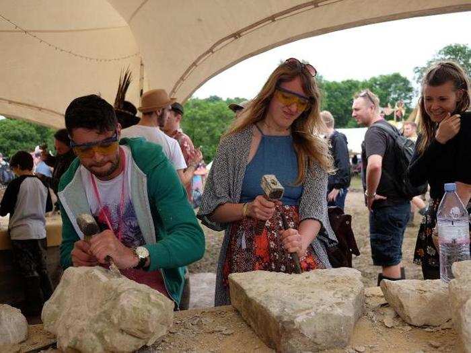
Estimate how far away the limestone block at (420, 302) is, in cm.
147.1
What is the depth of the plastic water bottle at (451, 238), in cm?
174.7
